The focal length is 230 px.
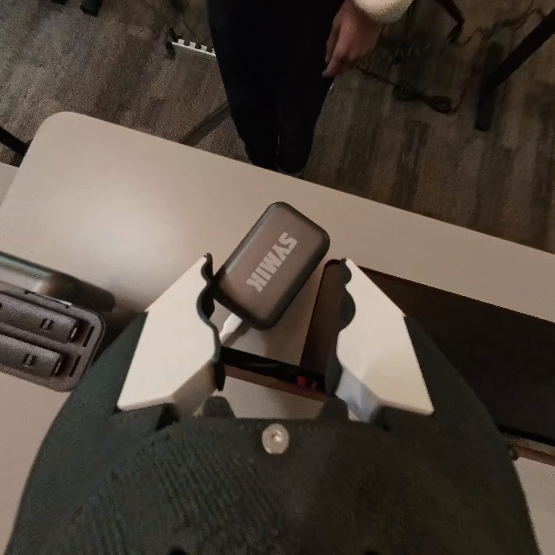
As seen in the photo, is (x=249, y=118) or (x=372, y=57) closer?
(x=249, y=118)

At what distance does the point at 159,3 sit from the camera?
130.9 centimetres

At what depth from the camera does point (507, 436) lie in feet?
0.651

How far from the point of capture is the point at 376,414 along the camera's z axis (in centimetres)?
6.4

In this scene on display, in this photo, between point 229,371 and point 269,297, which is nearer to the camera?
point 269,297

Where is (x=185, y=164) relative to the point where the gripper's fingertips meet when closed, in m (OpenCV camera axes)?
(-0.082, -0.086, 0.056)

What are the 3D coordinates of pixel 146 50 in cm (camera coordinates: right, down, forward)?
(-71.1, -123.6, 126.6)

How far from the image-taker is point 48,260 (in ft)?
0.620

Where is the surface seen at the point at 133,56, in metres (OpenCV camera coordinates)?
(-0.774, -1.191, 1.257)

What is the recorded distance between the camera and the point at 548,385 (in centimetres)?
20.0

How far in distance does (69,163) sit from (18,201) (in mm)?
51

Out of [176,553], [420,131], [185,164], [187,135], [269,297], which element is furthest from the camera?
[420,131]

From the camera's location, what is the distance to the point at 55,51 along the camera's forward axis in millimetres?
1235

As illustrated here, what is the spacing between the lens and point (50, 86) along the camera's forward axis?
1.206m

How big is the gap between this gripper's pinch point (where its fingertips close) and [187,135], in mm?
1318

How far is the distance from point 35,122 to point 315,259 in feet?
5.886

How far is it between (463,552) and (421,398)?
0.028m

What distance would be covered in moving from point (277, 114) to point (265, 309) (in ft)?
2.639

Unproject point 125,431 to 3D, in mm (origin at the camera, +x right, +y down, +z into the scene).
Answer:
(-36, 36, 54)

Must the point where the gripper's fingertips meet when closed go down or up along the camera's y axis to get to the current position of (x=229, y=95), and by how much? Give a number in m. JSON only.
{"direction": "up", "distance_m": 0.550}

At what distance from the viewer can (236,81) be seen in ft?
2.109

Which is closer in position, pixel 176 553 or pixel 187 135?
pixel 176 553

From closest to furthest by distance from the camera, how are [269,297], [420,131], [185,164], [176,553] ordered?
[176,553]
[269,297]
[185,164]
[420,131]

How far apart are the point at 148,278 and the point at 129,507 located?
6.94 inches

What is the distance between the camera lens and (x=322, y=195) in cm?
21.3

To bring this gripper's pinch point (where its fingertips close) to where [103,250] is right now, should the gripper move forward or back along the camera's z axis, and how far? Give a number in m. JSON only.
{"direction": "forward", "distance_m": 0.040}

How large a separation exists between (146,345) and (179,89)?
162.6 cm
